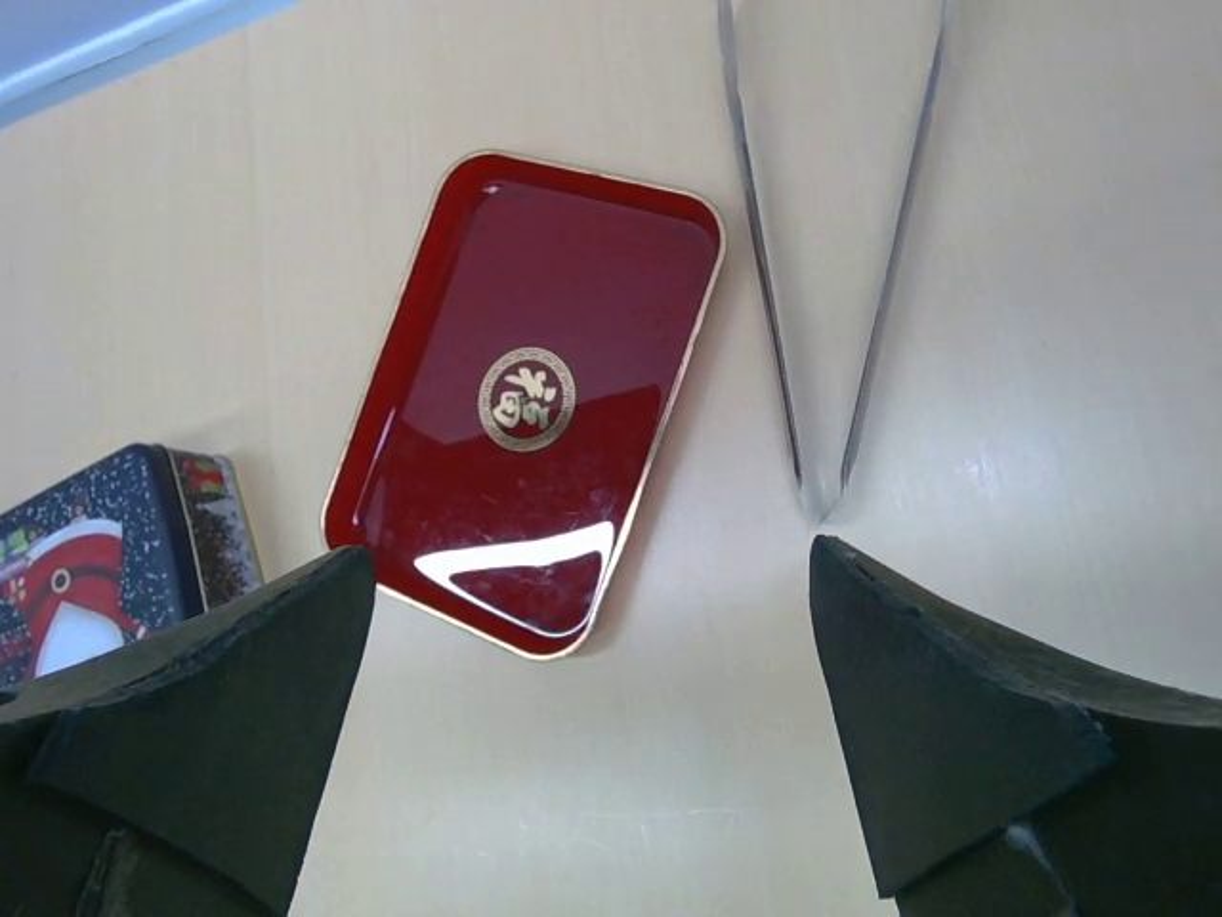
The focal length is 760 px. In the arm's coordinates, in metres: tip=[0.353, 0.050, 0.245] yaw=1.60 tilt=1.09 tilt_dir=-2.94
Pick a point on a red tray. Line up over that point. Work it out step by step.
Red tray: at (531, 363)
Going straight down, the gripper lands at: (755, 589)
Offset right in the image: about -0.110 m
Offset up in the image: about 0.119 m
Image right, in the arm's axes = (cos(yaw), sin(yaw)) = (cos(1.60), sin(1.60)) = (-0.029, 1.000)
Image up, in the arm's axes = (-sin(yaw), cos(yaw)) = (-1.000, -0.029)
Move = offset right * image right + offset up * image up = -0.110 * (-0.029, 1.000) + 0.119 * (-1.000, -0.029) = (-0.116, -0.113) m
Target = tip + move = (0.353, 0.050) + (-0.116, -0.113) = (0.237, -0.063) m
Distance to move = sqrt((-0.116)^2 + (-0.113)^2) = 0.162 m
Already lined up (within 0.02 m)? 0.162 >= 0.02, so no
